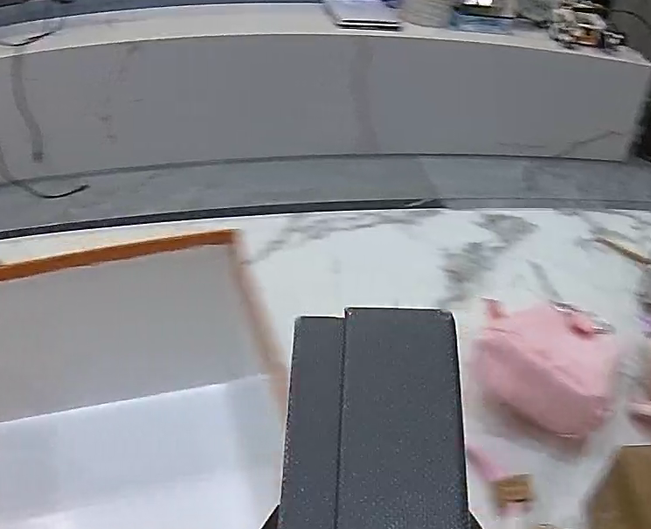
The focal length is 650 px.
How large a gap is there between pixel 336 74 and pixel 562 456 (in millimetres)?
1135

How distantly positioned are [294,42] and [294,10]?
18.4 cm

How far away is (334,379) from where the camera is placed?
0.381 ft

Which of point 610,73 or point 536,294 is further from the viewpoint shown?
point 610,73

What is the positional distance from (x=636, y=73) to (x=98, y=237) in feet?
4.704

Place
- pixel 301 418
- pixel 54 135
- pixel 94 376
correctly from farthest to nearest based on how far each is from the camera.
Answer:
pixel 54 135 > pixel 94 376 > pixel 301 418

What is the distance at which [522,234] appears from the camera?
57.3 cm

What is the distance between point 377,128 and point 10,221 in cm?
82.4

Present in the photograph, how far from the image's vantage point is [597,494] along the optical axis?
0.332 m

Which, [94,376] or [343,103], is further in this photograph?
[343,103]

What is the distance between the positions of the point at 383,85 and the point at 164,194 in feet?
1.718

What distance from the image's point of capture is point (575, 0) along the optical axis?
1520 mm

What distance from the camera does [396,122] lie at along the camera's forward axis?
1.470 m

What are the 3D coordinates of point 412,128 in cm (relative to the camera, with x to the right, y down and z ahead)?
(19.5, -31.8, 148.5)

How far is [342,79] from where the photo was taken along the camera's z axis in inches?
54.44

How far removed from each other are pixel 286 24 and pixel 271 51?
0.087 meters

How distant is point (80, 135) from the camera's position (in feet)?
4.368

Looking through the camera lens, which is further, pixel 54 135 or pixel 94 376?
pixel 54 135

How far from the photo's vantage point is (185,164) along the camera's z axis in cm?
142.9

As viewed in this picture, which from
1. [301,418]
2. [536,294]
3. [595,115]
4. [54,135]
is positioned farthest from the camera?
[595,115]

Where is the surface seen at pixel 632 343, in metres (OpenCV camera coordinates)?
(0.239, 0.056, 0.470)

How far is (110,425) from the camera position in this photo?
37.0 centimetres

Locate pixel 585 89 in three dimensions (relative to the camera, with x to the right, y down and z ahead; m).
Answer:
(0.625, -0.449, 1.488)
